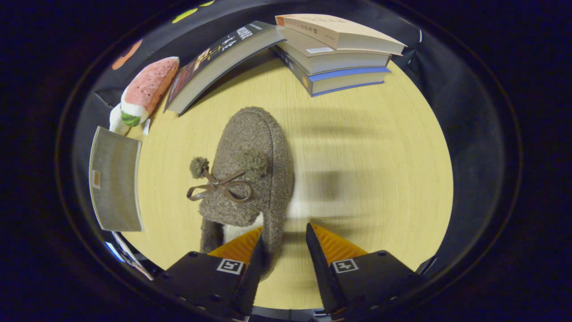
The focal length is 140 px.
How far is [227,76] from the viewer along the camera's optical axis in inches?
9.16

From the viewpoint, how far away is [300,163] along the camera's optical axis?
166 mm

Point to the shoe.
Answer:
(250,170)

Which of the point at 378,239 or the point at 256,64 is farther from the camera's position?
the point at 256,64

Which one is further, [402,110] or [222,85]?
[222,85]

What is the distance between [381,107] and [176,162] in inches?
13.86

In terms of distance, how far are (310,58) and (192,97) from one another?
0.701ft

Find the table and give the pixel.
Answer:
(366, 147)

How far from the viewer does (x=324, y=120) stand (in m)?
0.179

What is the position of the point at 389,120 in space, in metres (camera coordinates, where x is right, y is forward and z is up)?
(0.150, 0.170, 0.076)

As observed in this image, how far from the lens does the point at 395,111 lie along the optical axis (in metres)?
0.174

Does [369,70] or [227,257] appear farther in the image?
[369,70]

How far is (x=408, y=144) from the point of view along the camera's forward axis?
156mm

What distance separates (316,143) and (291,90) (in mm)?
113

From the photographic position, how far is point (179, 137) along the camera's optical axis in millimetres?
202

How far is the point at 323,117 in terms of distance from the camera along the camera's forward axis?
180 millimetres

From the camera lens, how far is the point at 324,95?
192 mm

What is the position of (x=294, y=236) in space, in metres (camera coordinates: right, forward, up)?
(0.005, 0.142, -0.094)
